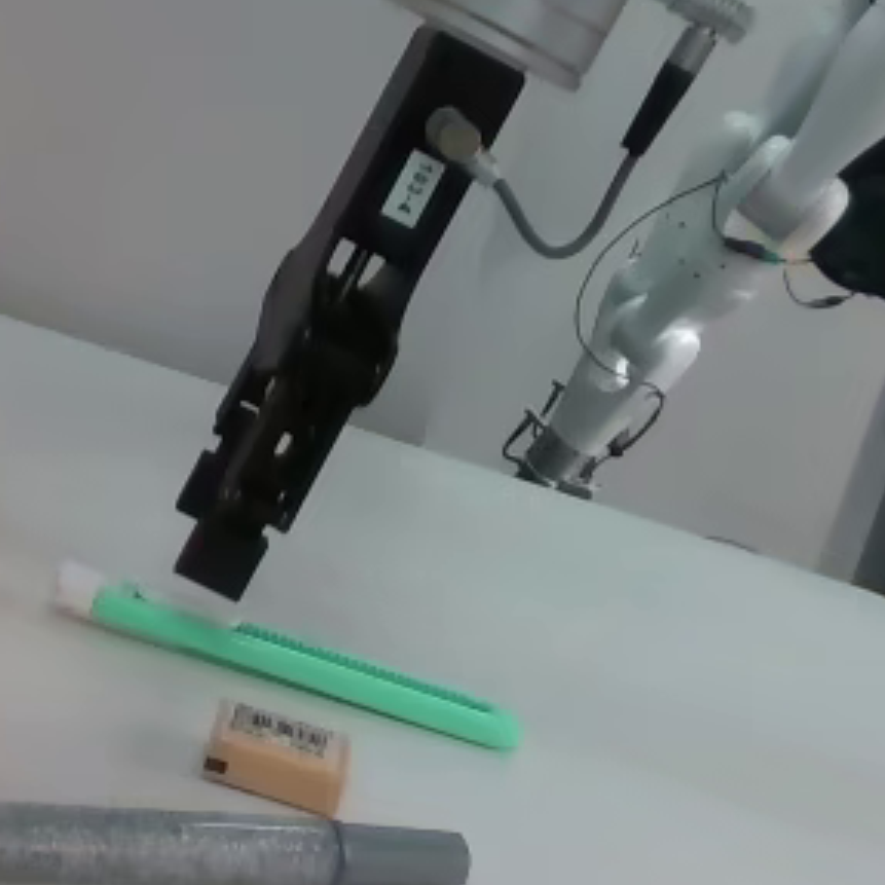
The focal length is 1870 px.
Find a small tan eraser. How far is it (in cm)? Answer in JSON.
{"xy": [275, 757], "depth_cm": 42.3}
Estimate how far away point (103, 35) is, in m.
0.799
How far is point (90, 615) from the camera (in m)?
0.498
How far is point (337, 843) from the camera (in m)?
0.393
